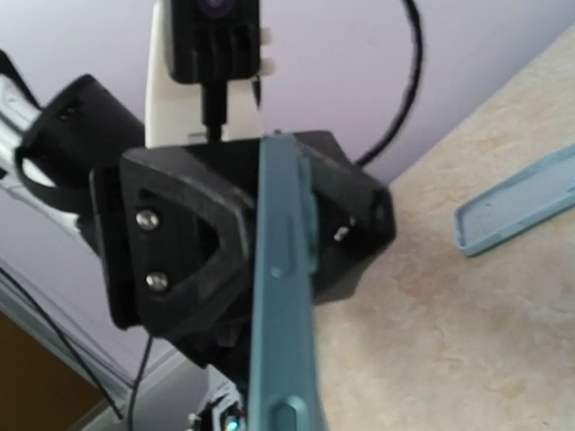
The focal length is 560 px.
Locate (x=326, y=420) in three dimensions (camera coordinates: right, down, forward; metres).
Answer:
(0.034, 0.177, 0.470)

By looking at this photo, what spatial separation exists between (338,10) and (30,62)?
0.383 meters

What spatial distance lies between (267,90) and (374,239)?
1.837ft

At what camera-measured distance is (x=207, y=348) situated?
51.1 centimetres

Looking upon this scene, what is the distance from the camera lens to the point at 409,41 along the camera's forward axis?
707 mm

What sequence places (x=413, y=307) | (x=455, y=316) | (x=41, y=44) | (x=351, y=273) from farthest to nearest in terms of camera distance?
(x=41, y=44), (x=413, y=307), (x=455, y=316), (x=351, y=273)

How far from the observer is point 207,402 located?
0.625m

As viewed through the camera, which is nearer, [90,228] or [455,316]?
[90,228]

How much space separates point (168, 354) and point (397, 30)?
543mm

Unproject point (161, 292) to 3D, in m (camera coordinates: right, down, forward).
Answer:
(-0.042, 0.026, 0.186)

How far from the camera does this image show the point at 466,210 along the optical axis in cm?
55.1

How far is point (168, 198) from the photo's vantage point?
16.9 centimetres

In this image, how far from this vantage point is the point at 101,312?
76.4cm

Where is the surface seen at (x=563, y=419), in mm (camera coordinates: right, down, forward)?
(173, 127, 320)

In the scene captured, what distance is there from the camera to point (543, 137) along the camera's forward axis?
1.817 ft

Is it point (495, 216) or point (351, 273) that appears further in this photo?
point (495, 216)

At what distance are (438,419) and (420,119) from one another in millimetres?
455

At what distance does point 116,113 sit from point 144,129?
1.7 centimetres

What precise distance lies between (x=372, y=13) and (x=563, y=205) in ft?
1.189

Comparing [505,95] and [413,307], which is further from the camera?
[505,95]

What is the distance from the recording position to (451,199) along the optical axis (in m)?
0.593

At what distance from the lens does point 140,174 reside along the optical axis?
7.07 inches

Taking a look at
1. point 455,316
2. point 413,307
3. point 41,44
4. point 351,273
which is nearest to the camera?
point 351,273
